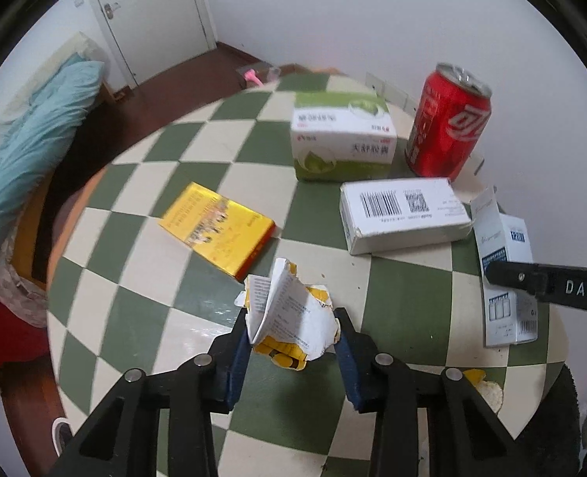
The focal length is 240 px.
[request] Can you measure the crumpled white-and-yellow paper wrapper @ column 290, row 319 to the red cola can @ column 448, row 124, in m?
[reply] They're about 0.192 m apart.
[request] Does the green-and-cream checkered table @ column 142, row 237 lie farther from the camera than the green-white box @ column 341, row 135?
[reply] Yes.
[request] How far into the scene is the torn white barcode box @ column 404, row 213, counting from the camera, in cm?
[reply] That's 17.3 cm.
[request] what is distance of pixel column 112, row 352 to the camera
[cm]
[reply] I'd say 16.8 cm.
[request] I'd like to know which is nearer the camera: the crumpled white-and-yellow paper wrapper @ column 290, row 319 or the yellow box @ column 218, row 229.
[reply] Looks like the crumpled white-and-yellow paper wrapper.
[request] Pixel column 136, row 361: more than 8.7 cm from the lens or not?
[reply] Yes.
